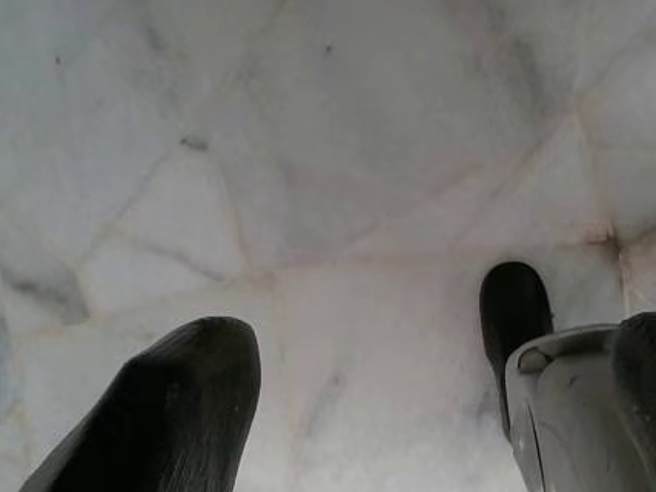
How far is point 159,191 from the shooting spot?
73.1 centimetres

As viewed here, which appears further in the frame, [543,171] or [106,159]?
[106,159]

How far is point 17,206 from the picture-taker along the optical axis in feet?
2.53

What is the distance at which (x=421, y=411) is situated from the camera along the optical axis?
2.138 feet

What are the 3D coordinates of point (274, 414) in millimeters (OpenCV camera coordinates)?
(-59, 187, 686)

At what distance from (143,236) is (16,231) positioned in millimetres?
161

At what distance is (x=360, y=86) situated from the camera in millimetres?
687

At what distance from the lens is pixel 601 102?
0.63m

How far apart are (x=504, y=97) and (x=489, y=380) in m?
0.30

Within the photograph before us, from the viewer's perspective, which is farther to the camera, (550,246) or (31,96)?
(31,96)

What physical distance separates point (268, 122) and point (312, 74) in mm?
71

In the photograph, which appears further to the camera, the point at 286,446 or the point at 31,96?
the point at 31,96

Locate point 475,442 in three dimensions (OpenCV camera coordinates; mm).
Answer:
(157, 209, 638)

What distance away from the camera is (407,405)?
2.149 ft

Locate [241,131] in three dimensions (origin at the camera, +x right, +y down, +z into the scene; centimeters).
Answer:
(-9.4, -12.6, 71.3)

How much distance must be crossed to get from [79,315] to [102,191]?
0.482 ft

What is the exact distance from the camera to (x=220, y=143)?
718 mm

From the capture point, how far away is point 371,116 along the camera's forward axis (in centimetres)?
68.2

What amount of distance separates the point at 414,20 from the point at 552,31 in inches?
5.79

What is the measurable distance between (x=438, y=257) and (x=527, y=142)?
6.03 inches

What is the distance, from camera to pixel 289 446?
0.68m
